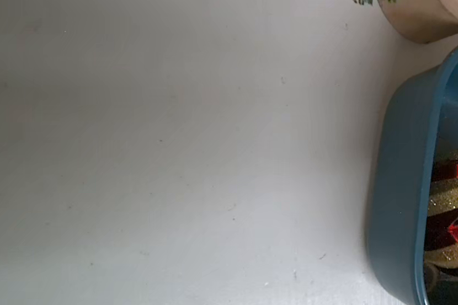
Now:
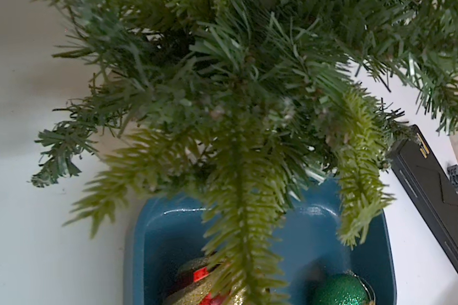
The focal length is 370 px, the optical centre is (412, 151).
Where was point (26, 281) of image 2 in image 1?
[302, 110]
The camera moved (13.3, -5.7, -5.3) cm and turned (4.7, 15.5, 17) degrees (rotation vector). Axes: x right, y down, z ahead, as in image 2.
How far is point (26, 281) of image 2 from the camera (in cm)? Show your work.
Same point in image 1: (302, 110)
Lens distortion: small, but non-square pixels can throw off triangulation
Depth ≈ 23.9 cm
